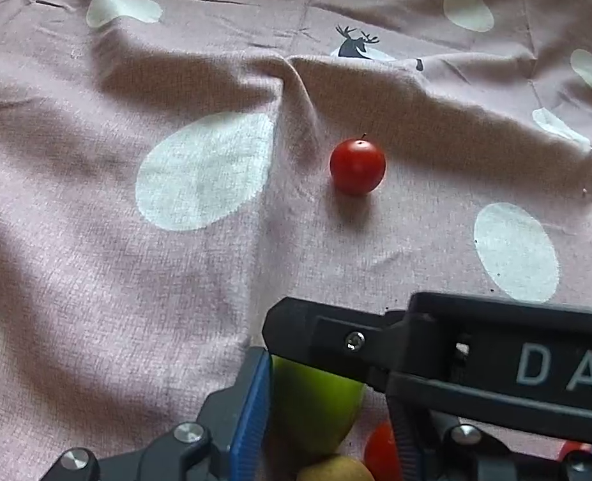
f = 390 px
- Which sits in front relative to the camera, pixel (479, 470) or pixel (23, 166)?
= pixel (479, 470)
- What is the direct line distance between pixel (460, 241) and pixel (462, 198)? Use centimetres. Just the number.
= 3.2
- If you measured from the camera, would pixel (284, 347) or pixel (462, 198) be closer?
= pixel (284, 347)
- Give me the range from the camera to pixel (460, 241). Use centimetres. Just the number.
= 19.7
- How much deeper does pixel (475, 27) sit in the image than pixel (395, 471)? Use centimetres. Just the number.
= 22.1
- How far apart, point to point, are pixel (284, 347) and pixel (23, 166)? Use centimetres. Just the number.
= 16.0
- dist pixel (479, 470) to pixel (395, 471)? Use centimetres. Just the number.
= 6.2
